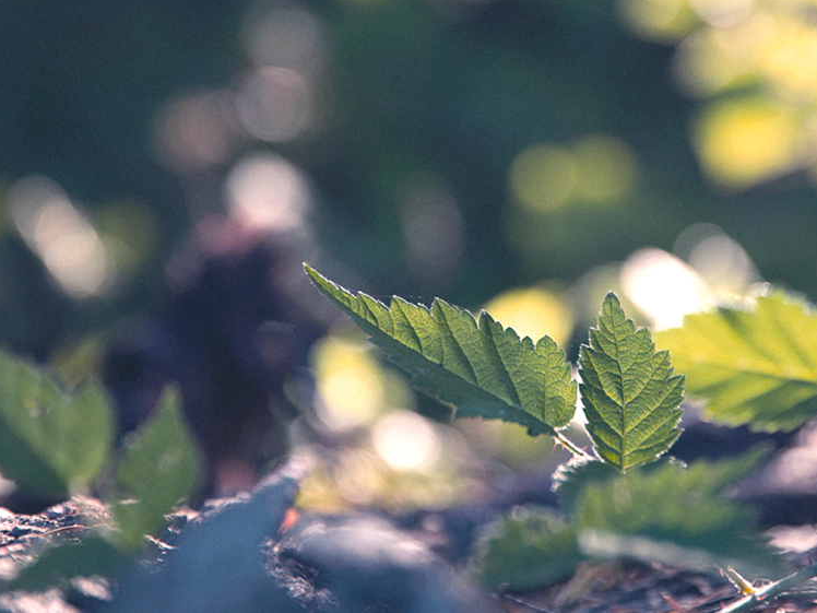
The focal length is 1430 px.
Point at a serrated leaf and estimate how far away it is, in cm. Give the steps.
Position in the image: (466, 360)
Opposite edges: (314, 283), (571, 409)
Size in pixels = sqrt((571 - 314)**2 + (409 - 283)**2) = 286 px
True size ~ 4.8 cm
Distance = focal length * true size / size in pixels = 1430 * 4.8 / 286 = 24.0 cm
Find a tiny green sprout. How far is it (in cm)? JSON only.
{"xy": [69, 450], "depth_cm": 25.5}
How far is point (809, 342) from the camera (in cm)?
26.5
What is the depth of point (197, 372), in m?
0.366
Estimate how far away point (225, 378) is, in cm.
37.0
